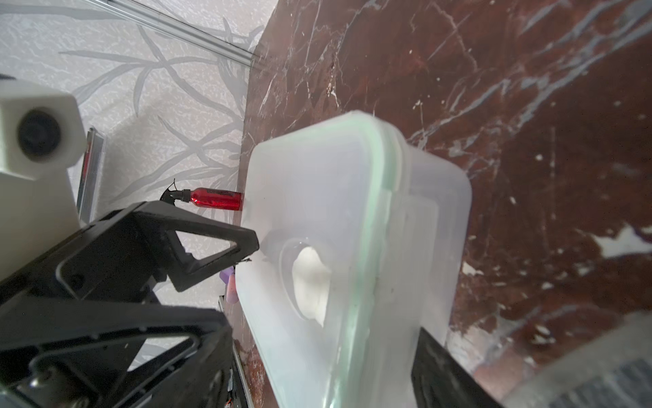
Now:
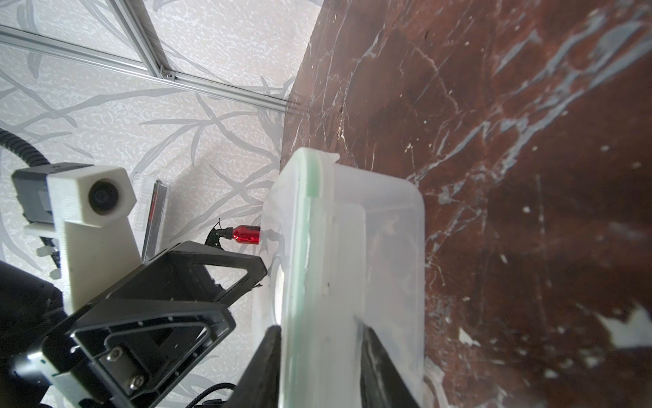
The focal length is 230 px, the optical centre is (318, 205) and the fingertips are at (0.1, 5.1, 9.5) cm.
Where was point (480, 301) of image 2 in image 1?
[486, 238]
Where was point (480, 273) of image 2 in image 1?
[488, 215]
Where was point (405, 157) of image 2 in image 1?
[413, 114]
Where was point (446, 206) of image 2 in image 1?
[457, 158]
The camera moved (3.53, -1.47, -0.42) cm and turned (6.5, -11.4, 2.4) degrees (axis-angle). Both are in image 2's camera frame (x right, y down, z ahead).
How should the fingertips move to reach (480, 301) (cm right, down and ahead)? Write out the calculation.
Match in image 1: (486, 238)
Lens distortion: small
Without the rotation = (486, 238) rotated by (-6.5, 11.4, -2.4) degrees = (577, 265)
Disparity in x = 577 - 480 = 97 px
Pixels from centre = 577 - 318 = 259 px
Depth = (focal length * move right - pixels from centre * move ahead) / disparity = (230 * 3.53 - 259 * (-0.42)) / 97 = (811.9 - (-108.78)) / 97 = 920.68 / 97 = 9.5 cm
Right of the camera: about 6.7 cm
Down from the camera: about 3.7 cm
Offset = (right, down, depth) - fingertips = (6.7, 3.7, 9.5) - (0.1, 5.1, 9.5) = (6.6, -1.4, 0.0) cm
Between the fingers? no
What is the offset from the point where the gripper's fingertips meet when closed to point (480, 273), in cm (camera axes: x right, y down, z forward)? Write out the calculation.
Match in image 1: (488, 215)
Lens distortion: small
Without the rotation = (488, 215) rotated by (-6.5, 11.4, -2.4) degrees = (576, 236)
Disparity in x = 576 - 480 = 96 px
Pixels from centre = 576 - 318 = 258 px
Depth = (focal length * move right - pixels from centre * move ahead) / disparity = (230 * 3.53 - 258 * (-0.42)) / 96 = (811.9 - (-108.36)) / 96 = 920.26 / 96 = 9.6 cm
Right of the camera = (x - centre x) * depth / focal length = (480 - 318) * 9.6 / 230 = 6.8 cm
Down from the camera = (y - centre y) * depth / focal length = (273 - 205) * 9.6 / 230 = 2.8 cm
Offset = (right, down, depth) - fingertips = (6.8, 2.8, 9.6) - (0.1, 5.1, 9.5) = (6.7, -2.3, 0.1) cm
Between the fingers? no
